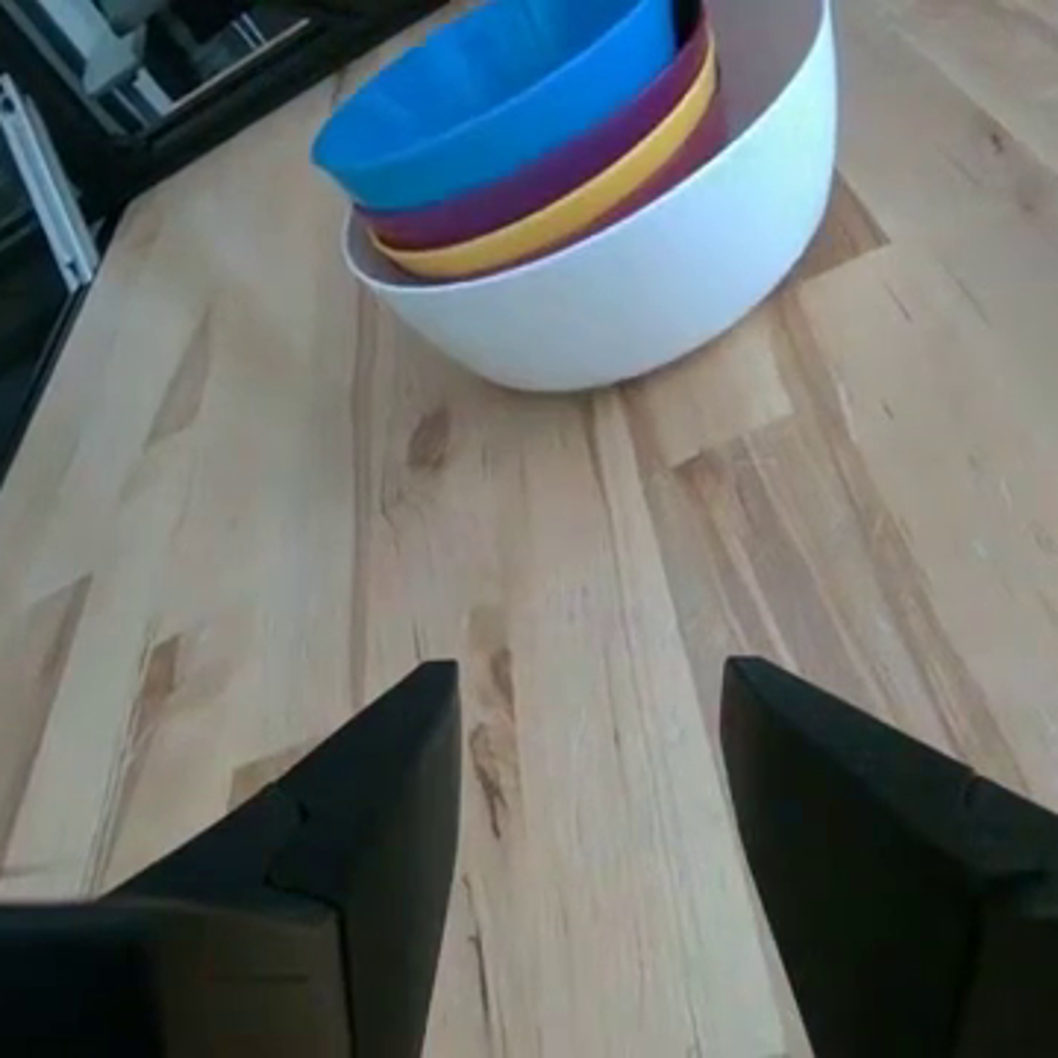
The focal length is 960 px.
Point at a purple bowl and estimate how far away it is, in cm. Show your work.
Location: (415, 230)
Edges: (390, 242), (699, 67)
Apparent span = √((699 - 390)² + (242 - 67)²) = 355 px
Physical span ≈ 9.4 cm
Depth = focal length × physical span / apparent span = 960 × 9.4 / 355 = 25.4 cm
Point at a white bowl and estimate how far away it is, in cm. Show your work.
Location: (565, 324)
Edges: (432, 339), (836, 92)
Apparent span = √((836 - 432)² + (339 - 92)²) = 474 px
Physical span ≈ 12.3 cm
Depth = focal length × physical span / apparent span = 960 × 12.3 / 474 = 24.9 cm
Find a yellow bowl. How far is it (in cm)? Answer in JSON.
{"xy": [551, 224], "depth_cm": 24.3}
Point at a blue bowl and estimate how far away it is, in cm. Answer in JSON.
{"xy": [501, 127], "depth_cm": 23.5}
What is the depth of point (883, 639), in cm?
20.0
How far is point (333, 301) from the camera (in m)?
0.425
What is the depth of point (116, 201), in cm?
68.9
